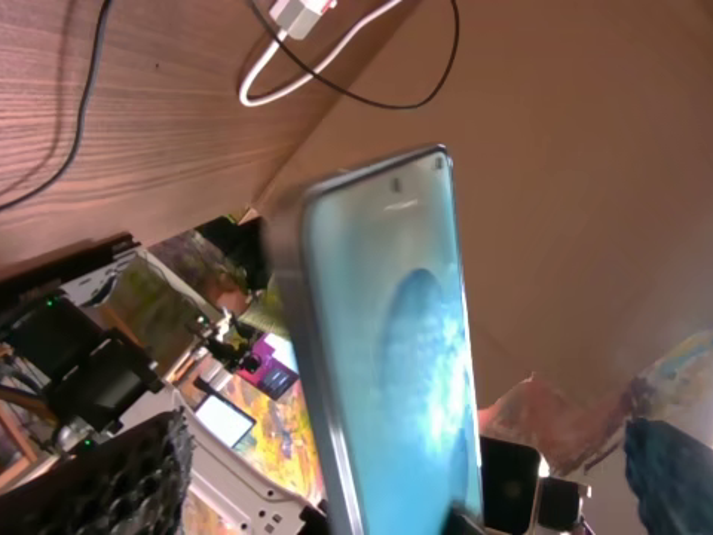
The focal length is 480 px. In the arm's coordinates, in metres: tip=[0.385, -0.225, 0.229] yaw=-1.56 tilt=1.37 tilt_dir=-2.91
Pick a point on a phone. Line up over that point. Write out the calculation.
Phone: pixel (366, 247)
Where the gripper would land: (335, 373)
Offset right in the image ≈ 0.019 m
Offset up in the image ≈ -0.020 m (measured in the arm's xy plane; from this camera angle, the point appears above the landing spot)
Image right, in the arm's axes = (cos(yaw), sin(yaw)) = (cos(-1.56), sin(-1.56)) = (0.011, -1.000)
Image up, in the arm's axes = (-sin(yaw), cos(yaw)) = (1.000, 0.011)
Move = offset right * image right + offset up * image up = 0.019 * (0.011, -1.000) + (-0.020) * (1.000, 0.011) = (-0.020, -0.019) m
New position = tip + move = (0.385, -0.225) + (-0.020, -0.019) = (0.365, -0.244) m
Length of the move = sqrt((-0.020)^2 + (-0.019)^2) = 0.028 m
Lined up before the move (within 0.02 m)? 0.028 >= 0.02, so no
